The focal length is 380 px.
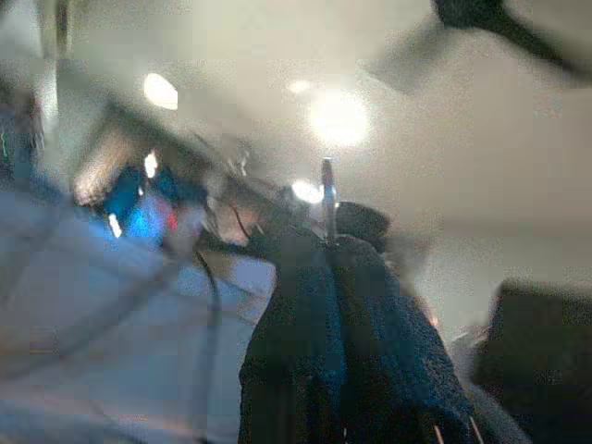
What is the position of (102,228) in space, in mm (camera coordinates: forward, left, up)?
(409, 218, -7)

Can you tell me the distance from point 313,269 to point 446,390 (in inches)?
1.27

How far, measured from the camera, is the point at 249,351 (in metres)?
0.063

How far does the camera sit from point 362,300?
0.227 feet

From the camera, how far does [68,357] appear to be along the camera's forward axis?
41.2 cm

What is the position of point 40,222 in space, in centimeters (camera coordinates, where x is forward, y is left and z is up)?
(37.7, 26.4, 0.0)

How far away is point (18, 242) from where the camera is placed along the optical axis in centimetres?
37.0

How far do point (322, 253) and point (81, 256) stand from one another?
1.309 ft

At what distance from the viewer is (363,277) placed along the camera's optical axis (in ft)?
0.244

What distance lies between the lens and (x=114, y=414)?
1.459 feet

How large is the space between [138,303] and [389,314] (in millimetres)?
434

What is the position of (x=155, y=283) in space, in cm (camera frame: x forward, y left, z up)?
(44.7, 17.3, -7.3)

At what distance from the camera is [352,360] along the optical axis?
0.201 ft

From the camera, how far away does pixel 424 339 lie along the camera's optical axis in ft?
0.207

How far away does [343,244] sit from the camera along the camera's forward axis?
8.7 centimetres
